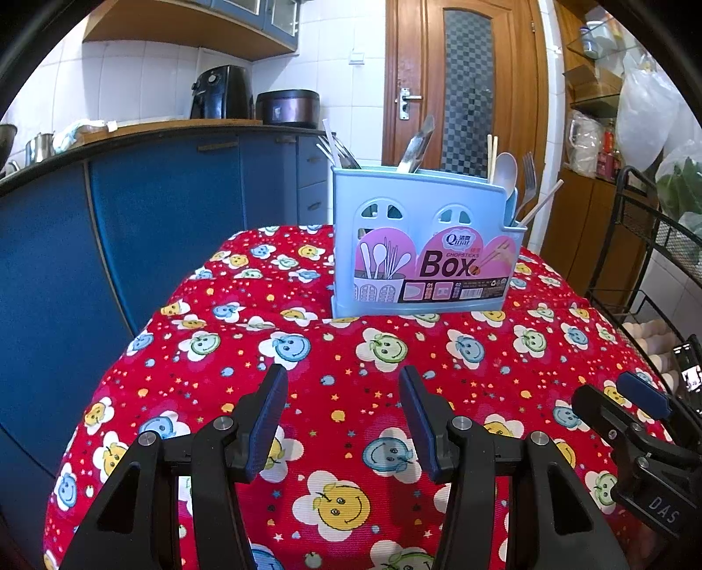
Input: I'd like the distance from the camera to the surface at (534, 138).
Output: 37.2 in.
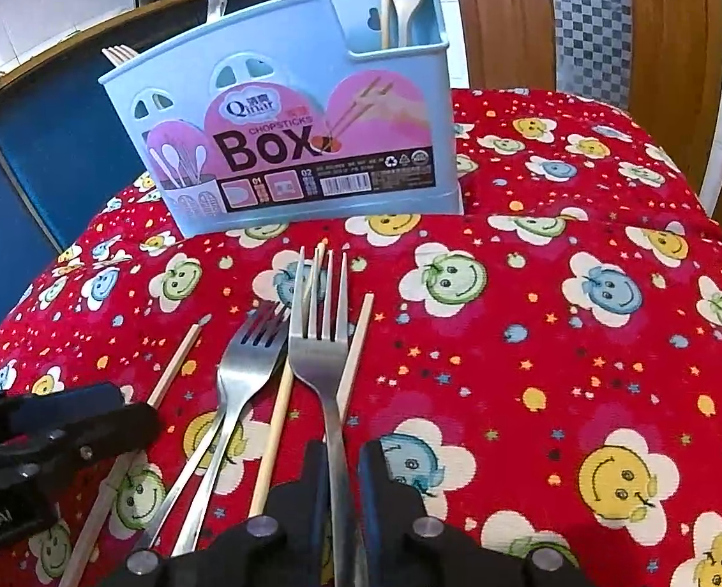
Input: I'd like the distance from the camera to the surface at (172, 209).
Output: 9.3 in.
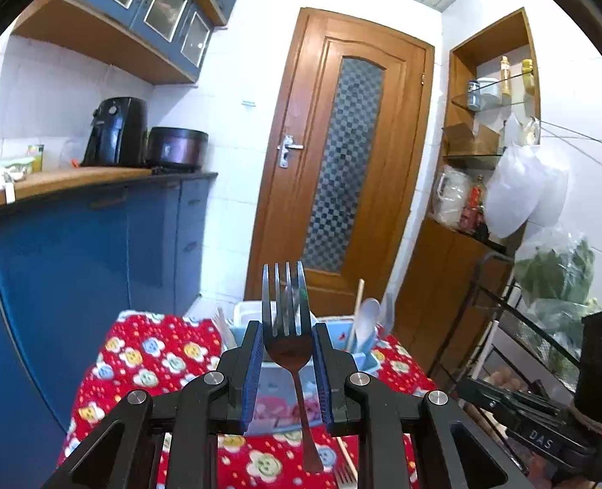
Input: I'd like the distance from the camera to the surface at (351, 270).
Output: 60.1 in.
